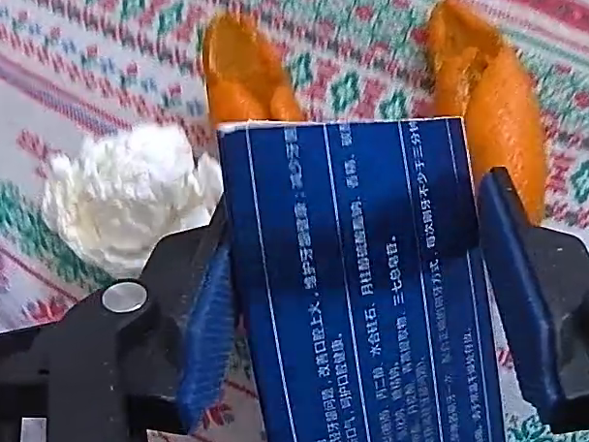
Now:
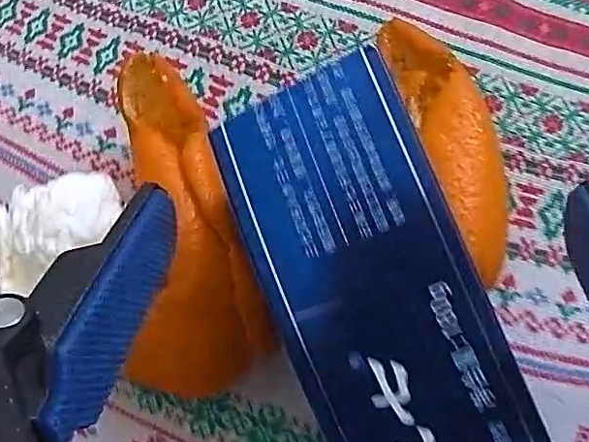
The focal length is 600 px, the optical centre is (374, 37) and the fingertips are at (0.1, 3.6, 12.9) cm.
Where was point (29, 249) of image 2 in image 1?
[105, 196]
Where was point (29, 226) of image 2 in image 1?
[103, 174]
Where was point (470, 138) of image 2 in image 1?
[514, 108]
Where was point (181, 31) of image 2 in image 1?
out of view
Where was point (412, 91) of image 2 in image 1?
[463, 64]
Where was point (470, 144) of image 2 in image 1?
[514, 113]
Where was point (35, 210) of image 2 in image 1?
[109, 159]
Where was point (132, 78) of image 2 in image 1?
[215, 35]
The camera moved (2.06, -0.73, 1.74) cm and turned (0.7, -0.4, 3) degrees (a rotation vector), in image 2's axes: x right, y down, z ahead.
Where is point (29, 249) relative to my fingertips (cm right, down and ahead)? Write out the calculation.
Same point in image 1: (105, 196)
Lens distortion: too large to triangulate
Depth by eye ≈ 13.7 cm
Right of the camera ≈ -9.5 cm
Down from the camera ≈ 5.8 cm
From the fingertips = (right, down, depth) − fingertips = (-9.5, 5.8, 13.7) − (0.1, 3.6, 12.9) = (-9.6, 2.2, 0.8) cm
Between the fingers? no
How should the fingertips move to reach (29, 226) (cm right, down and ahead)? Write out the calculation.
Same point in image 1: (103, 174)
Lens distortion: too large to triangulate
Depth by eye ≈ 14.1 cm
Right of the camera ≈ -9.6 cm
Down from the camera ≈ 5.3 cm
From the fingertips = (right, down, depth) − fingertips = (-9.6, 5.3, 14.1) − (0.1, 3.6, 12.9) = (-9.7, 1.7, 1.2) cm
Between the fingers? no
